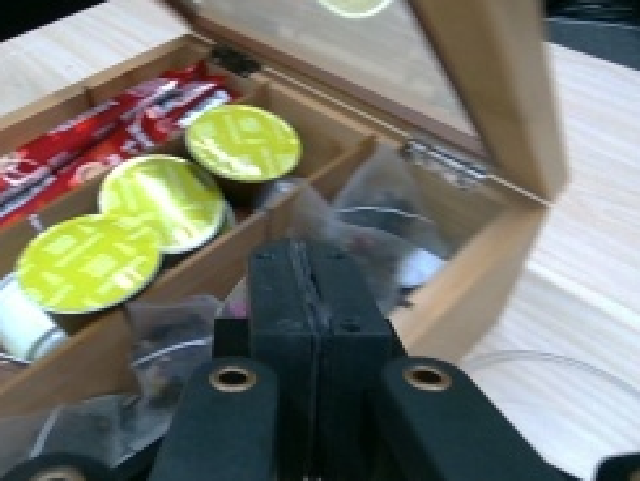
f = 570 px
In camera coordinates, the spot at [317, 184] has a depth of 9.7 in.
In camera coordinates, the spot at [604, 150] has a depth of 15.6 in.
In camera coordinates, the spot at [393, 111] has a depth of 10.1 in.
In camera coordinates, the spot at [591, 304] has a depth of 11.9 in.
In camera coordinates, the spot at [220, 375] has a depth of 2.8 in.
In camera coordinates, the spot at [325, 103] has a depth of 11.1 in.
